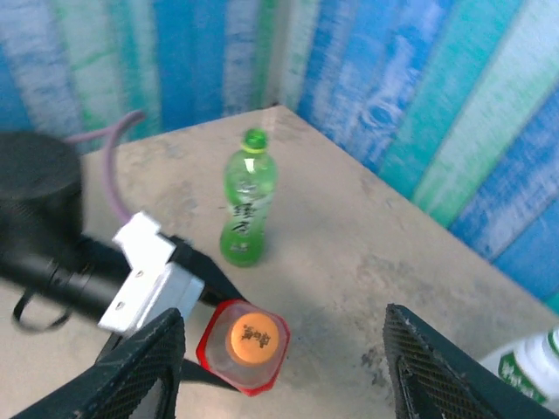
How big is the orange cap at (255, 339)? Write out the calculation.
Real span ≈ 2.9 cm
Edges: (228, 339), (278, 339)
Span in the image = 278 − 228 = 50 px
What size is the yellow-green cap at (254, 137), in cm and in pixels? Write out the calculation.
Real span ≈ 2.8 cm
Edges: (254, 128), (254, 153)
Span in the image = 153 − 128 = 25 px
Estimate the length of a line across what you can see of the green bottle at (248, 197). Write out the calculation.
Real span ≈ 5.7 cm
Edges: (225, 196), (271, 199)
Span in the image = √((271 − 225)² + (199 − 196)²) = 46 px
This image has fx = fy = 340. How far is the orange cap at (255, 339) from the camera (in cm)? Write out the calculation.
Distance from the camera = focal length × real span / span in the image = 340 × 2.9 / 50 = 19.7 cm
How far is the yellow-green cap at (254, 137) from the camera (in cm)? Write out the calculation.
Distance from the camera = focal length × real span / span in the image = 340 × 2.8 / 25 = 38.1 cm
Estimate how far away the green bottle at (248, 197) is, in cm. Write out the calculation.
Distance from the camera = focal length × real span / span in the image = 340 × 5.7 / 46 = 42.1 cm
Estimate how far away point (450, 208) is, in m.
0.65
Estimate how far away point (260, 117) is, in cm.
84.5
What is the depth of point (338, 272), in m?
0.54
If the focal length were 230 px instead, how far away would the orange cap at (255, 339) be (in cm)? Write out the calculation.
Distance from the camera = focal length × real span / span in the image = 230 × 2.9 / 50 = 13.3 cm
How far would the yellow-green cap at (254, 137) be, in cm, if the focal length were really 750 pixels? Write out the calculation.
Distance from the camera = focal length × real span / span in the image = 750 × 2.8 / 25 = 84.0 cm
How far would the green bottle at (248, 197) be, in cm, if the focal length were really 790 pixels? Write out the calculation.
Distance from the camera = focal length × real span / span in the image = 790 × 5.7 / 46 = 97.9 cm
